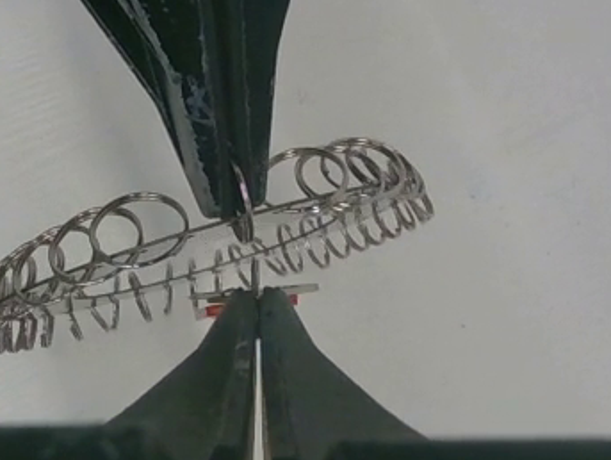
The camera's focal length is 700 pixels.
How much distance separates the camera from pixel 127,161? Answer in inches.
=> 14.8 inches
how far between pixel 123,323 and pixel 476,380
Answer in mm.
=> 204 millimeters
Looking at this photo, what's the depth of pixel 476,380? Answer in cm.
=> 41.1 centimeters
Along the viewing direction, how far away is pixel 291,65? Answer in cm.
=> 40.5 centimeters
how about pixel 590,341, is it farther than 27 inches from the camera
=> no
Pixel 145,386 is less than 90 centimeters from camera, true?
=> yes
